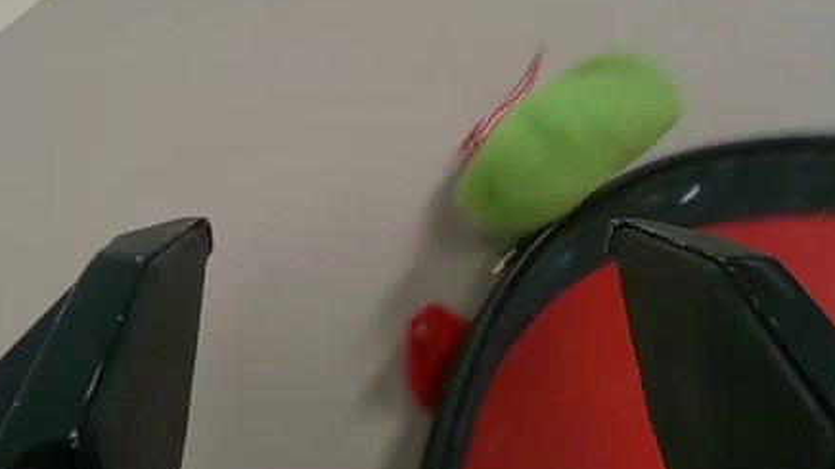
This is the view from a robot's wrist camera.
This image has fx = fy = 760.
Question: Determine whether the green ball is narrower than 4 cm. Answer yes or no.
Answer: Yes.

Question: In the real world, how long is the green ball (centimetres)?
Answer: 6.4 cm.

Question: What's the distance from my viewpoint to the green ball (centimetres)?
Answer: 18.1 cm.

